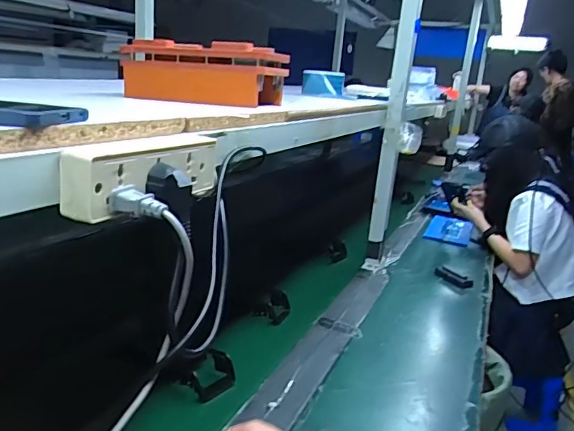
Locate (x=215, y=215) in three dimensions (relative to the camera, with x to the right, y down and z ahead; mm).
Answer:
(-75, 0, 528)

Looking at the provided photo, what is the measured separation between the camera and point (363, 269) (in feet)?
4.80

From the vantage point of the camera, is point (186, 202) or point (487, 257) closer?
point (186, 202)

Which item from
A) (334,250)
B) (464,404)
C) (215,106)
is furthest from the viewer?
(334,250)

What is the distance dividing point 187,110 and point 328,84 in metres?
0.83

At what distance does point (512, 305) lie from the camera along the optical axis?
5.852ft

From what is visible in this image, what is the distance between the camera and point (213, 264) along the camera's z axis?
0.49 m

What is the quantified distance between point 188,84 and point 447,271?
3.271ft

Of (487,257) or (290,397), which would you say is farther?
(487,257)

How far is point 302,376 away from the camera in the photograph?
0.87 meters

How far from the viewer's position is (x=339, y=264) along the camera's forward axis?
57.15 inches

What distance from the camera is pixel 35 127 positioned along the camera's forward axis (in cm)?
34.4

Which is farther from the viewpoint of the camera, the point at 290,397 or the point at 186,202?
the point at 290,397

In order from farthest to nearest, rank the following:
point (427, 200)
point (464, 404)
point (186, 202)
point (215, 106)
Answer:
point (427, 200) > point (464, 404) > point (215, 106) > point (186, 202)

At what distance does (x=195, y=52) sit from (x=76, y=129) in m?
0.45

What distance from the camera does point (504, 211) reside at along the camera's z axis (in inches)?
68.08

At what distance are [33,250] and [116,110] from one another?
73.5 centimetres

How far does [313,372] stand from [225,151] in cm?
48.5

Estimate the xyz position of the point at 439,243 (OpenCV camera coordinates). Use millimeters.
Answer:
(559, 104, 1833)

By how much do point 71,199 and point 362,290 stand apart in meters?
1.04

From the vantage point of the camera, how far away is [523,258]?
1.65 metres

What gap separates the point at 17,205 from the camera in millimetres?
340

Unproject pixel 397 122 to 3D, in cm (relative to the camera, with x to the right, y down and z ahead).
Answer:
(30.1, -25.3, 135.8)
